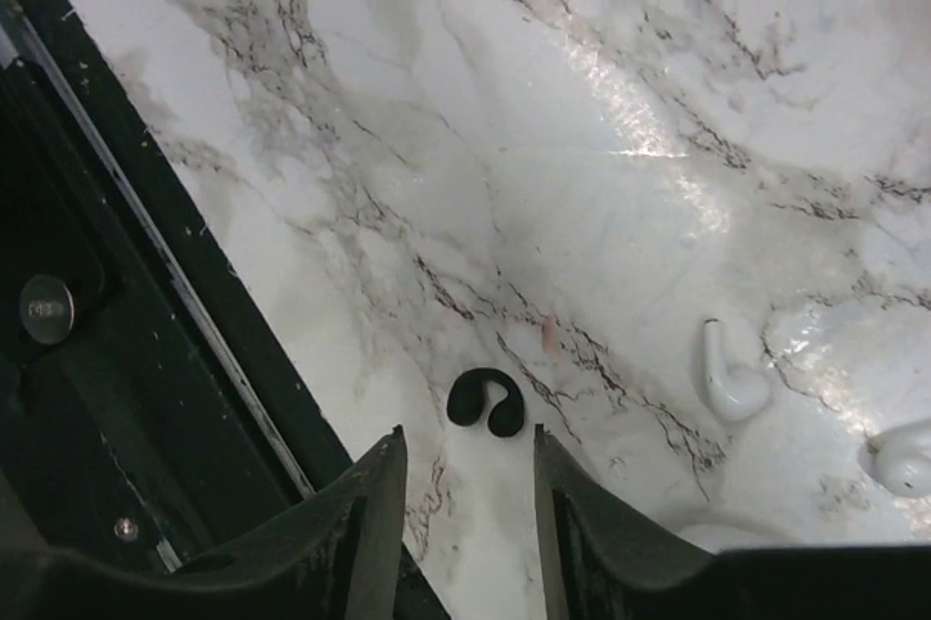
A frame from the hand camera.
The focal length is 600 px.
[request] Distance from the jaw tips to the tiny black earbud at x=467, y=397 along the approach axis?
[reply] The tiny black earbud at x=467, y=397 is 0.046m ahead.
[request] Before grasping the white earbud at x=907, y=470, does the gripper need to go left?
[reply] No.
[request] Left/right offset of the tiny black earbud at x=467, y=397 with respect to the end effector?
[reply] It's 0.003m to the left.
[request] How far in front of the tool tip does the white earbud at x=907, y=470 sit along the gripper's axis, ignoring sideways offset?
[reply] The white earbud at x=907, y=470 is 0.006m ahead.
